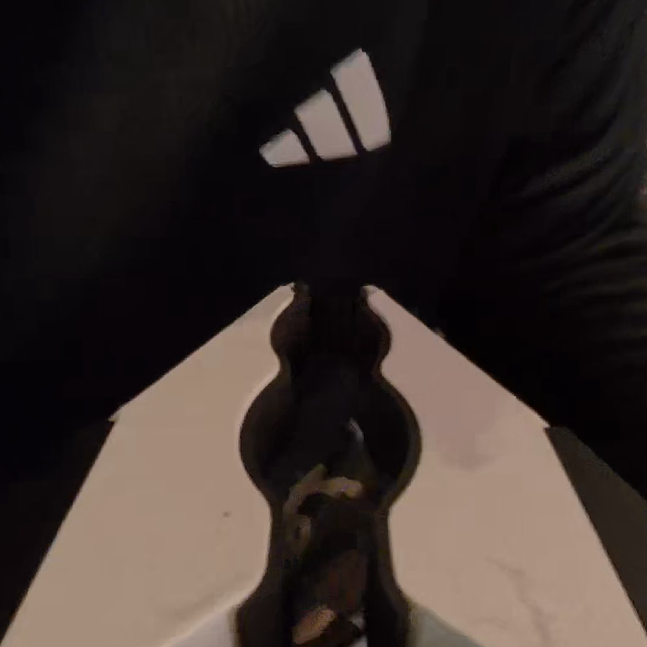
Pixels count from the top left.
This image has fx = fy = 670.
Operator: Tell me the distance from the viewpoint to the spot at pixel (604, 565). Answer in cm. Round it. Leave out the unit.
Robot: 7
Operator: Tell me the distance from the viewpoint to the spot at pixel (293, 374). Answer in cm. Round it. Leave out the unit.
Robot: 13
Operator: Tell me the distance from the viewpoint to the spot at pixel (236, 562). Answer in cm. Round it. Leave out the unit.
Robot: 7
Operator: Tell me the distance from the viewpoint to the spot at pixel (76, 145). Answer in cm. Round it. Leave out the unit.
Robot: 12
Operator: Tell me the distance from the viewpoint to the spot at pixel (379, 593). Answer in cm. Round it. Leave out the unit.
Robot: 7
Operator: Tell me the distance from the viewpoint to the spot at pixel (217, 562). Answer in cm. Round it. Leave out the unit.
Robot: 7
